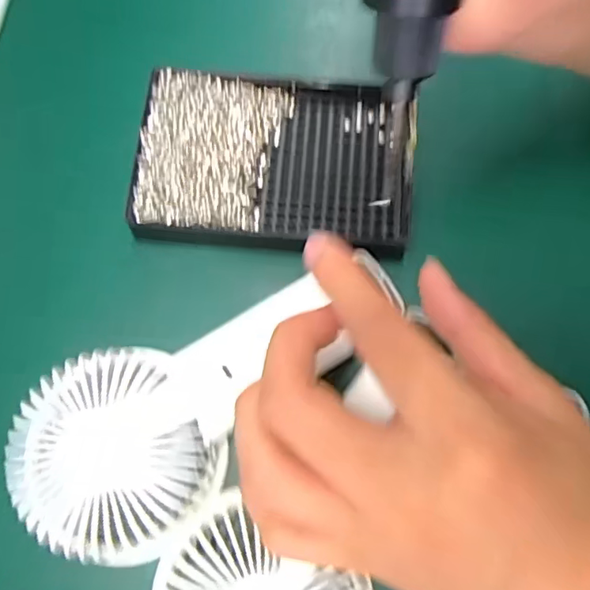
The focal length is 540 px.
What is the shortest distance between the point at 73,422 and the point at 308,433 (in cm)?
11.2

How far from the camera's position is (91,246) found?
277 millimetres

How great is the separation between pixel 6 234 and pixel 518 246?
269 millimetres

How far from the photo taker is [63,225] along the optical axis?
0.916ft

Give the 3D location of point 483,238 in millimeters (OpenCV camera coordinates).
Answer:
(105, -31, 297)

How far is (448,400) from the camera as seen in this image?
0.145 metres

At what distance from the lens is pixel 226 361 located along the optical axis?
0.228 m

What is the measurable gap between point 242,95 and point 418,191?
4.35 inches

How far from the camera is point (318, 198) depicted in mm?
271

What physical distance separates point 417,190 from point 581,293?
102mm

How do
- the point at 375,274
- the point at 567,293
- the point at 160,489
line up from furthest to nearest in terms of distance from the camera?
the point at 567,293
the point at 375,274
the point at 160,489

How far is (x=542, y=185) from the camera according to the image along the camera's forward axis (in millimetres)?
298

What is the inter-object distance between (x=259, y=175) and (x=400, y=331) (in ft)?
0.472

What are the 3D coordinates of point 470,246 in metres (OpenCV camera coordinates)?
(0.097, -0.027, 0.295)

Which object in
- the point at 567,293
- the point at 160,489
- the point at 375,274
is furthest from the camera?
the point at 567,293

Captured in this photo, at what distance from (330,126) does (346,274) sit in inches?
5.42

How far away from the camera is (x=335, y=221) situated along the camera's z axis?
26.6cm

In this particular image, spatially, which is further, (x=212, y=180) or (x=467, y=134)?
(x=467, y=134)

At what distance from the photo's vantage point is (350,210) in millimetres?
269

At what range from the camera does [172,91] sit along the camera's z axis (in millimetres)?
274

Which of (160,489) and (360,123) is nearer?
(160,489)

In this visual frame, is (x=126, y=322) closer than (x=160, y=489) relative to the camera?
No

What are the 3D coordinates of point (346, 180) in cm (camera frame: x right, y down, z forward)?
(2.7, -5.9, 27.4)
